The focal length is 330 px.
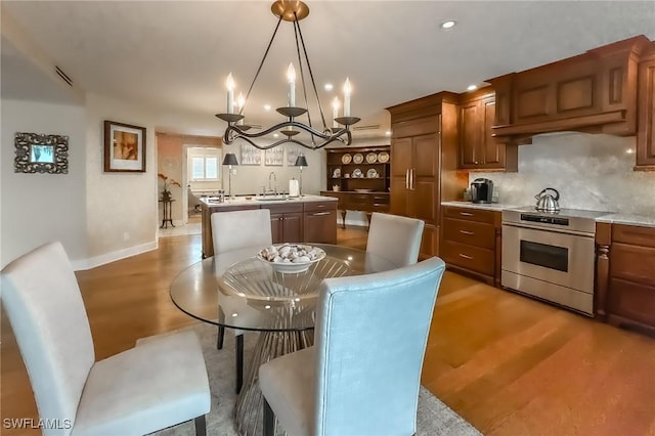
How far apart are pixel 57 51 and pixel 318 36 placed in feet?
7.69

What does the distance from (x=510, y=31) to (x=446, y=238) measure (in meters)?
2.64

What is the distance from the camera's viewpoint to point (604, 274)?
292cm

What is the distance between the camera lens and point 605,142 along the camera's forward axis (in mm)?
3312

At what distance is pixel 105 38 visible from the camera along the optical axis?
2.64 meters

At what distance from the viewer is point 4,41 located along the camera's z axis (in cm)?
225

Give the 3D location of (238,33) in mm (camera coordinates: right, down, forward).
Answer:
(-690, -1439, 2543)

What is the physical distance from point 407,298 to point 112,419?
3.55 ft

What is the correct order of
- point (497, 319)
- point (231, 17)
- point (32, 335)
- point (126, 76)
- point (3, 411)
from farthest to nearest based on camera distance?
point (126, 76) > point (497, 319) > point (231, 17) > point (3, 411) > point (32, 335)

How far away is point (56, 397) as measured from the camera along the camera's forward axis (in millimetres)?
1061

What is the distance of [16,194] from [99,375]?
12.9 feet

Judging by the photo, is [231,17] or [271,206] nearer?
[231,17]

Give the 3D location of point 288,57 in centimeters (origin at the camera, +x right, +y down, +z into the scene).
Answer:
(-37, -151, 308)

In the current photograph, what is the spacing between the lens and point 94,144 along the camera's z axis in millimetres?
4480

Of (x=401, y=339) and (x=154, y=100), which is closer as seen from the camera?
(x=401, y=339)

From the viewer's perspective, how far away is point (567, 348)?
8.09 ft

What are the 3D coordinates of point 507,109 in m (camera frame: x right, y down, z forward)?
(2.04, -1.24, 3.70)

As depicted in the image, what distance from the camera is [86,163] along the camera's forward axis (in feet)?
14.2

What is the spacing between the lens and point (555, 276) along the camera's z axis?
10.7 ft

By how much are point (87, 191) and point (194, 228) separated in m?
3.70

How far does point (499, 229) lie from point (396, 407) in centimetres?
319

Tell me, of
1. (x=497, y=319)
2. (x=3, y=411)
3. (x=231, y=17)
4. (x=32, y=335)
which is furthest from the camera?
(x=497, y=319)

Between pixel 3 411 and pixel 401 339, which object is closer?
pixel 401 339
